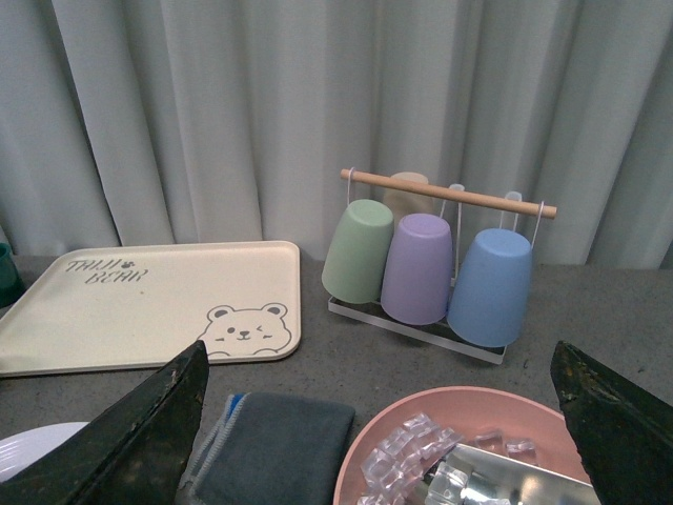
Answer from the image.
Input: Right or left: which way to slide the gripper toward the white plate at 22,449?
Output: Left
Input: Up or down, going by the wrist camera, to point the end effector at the white plate at 22,449?
Output: Down
Input: how far forward must the claw go to be level with the white plate at 22,449
No need to be exact. Don't use digits.
Output: Fifteen centimetres
